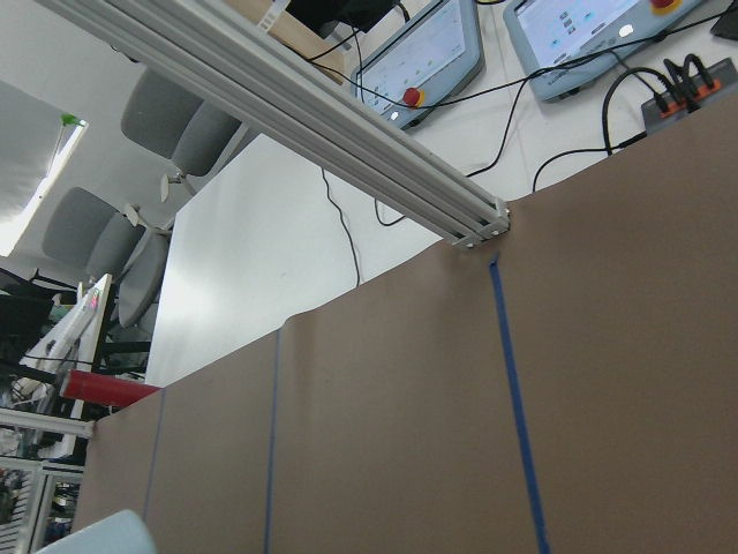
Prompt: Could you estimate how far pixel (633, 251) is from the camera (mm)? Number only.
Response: 454

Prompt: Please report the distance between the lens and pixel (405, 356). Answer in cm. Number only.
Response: 61.1

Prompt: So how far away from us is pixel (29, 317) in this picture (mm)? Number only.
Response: 1923

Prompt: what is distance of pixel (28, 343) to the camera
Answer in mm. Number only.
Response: 1973

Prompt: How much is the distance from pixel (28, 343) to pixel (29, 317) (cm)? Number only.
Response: 11.6

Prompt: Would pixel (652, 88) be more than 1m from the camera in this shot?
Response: no

